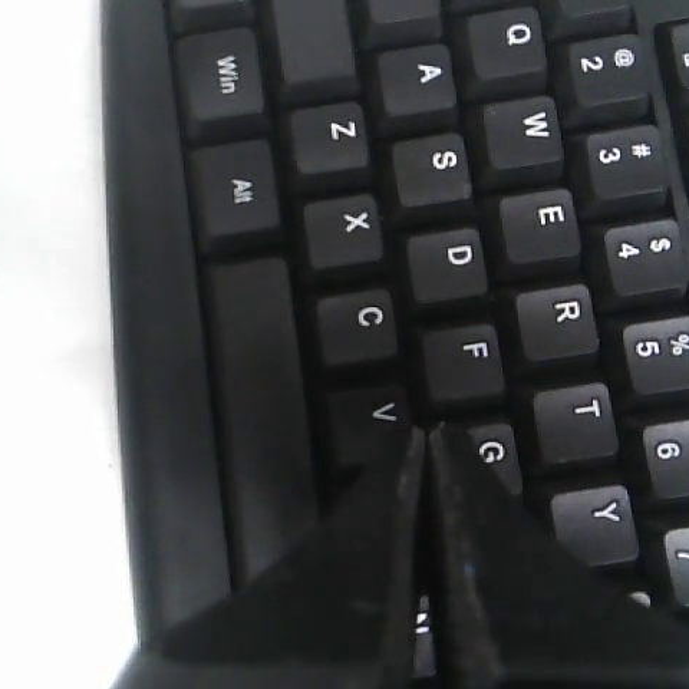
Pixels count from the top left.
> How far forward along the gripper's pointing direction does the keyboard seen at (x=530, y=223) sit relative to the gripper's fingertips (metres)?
0.034
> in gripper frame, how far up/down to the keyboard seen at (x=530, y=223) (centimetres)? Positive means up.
4.2
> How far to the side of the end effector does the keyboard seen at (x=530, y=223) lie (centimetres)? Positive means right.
2.1
